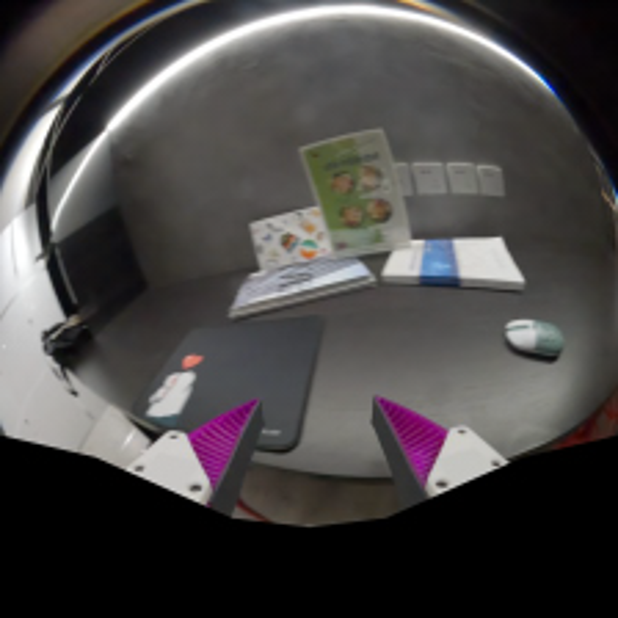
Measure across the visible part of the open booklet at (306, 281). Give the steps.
Actual size ≈ 30.8 cm
Endpoints: (234, 298), (366, 268)
Size in the image = √((366 − 234)² + (298 − 268)²) = 135 px
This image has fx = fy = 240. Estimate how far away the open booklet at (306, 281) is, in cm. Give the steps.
Depth = focal length × actual size ÷ size in the image = 240 × 30.8 ÷ 135 = 54.8 cm
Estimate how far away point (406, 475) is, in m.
0.075
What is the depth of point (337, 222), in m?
0.577
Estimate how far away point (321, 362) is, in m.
0.316
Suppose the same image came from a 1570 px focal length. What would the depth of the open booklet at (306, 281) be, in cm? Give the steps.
Depth = focal length × actual size ÷ size in the image = 1570 × 30.8 ÷ 135 = 358.2 cm
